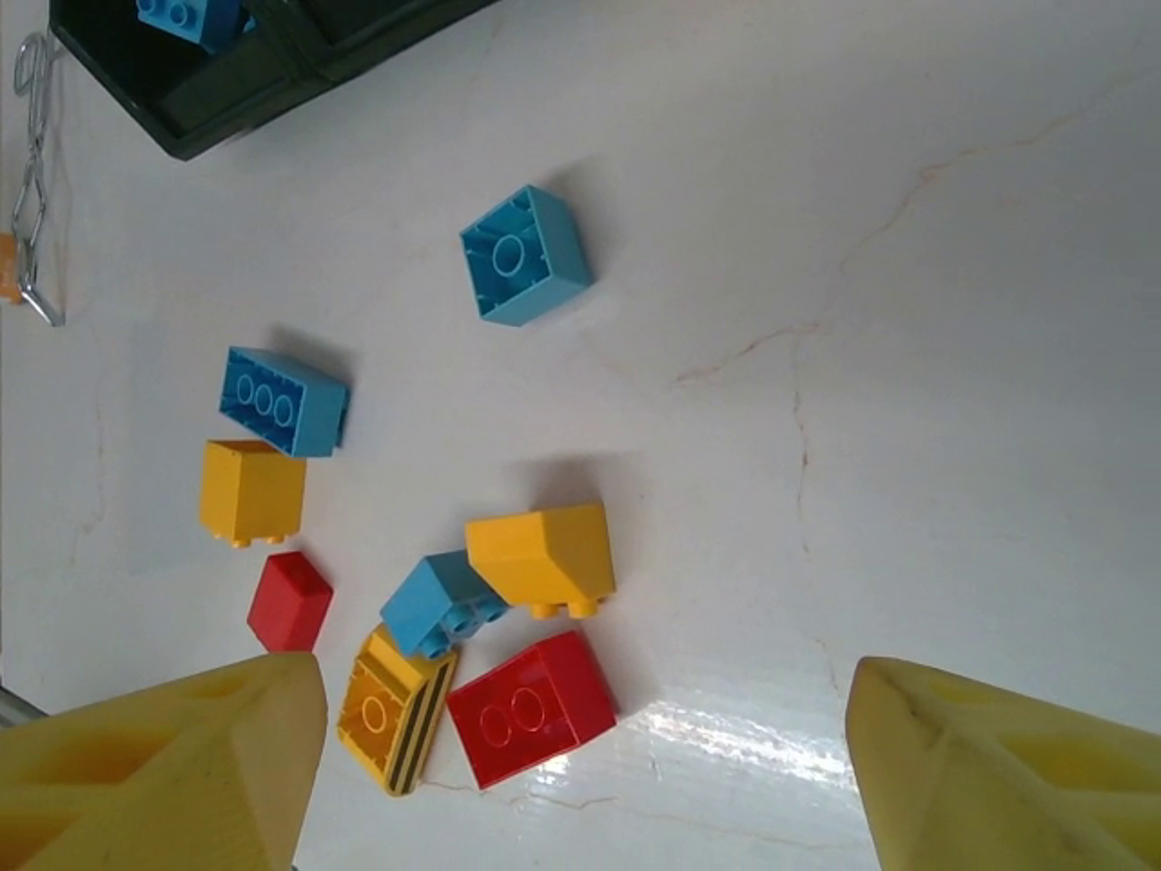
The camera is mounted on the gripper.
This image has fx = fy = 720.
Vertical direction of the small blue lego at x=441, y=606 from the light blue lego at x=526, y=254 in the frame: down
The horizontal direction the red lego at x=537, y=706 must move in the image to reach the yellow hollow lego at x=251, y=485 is left.
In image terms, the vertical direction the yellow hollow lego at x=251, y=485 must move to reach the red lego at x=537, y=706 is down.
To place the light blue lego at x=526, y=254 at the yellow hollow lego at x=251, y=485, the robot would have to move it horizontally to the left in the image.
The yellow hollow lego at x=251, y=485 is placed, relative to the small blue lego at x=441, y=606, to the left in this shot.
